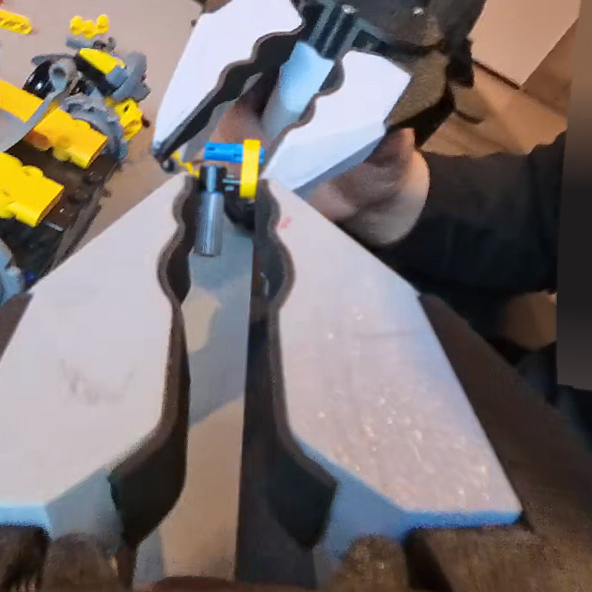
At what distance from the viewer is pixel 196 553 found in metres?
0.179

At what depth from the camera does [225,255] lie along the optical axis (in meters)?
0.292

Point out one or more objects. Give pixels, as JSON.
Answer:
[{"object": "small brick-piece assembly", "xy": [209, 216]}]

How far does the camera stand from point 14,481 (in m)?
0.066

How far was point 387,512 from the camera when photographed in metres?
0.069

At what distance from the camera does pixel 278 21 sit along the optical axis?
0.199 m

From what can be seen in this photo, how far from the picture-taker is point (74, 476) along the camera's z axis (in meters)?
0.067
